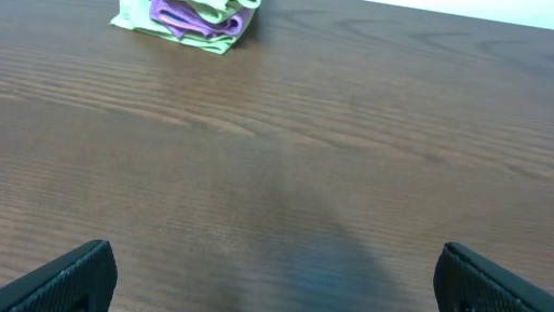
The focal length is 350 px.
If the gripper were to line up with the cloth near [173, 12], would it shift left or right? Compared with the jaws, the cloth near [173, 12] is off to the left.
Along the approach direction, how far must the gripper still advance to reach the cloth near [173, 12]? Moving straight along its axis, the tool tip reaches the level of the cloth near [173, 12] after 0.33 meters.
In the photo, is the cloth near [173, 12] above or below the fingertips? The cloth near [173, 12] appears above the fingertips in the photo.
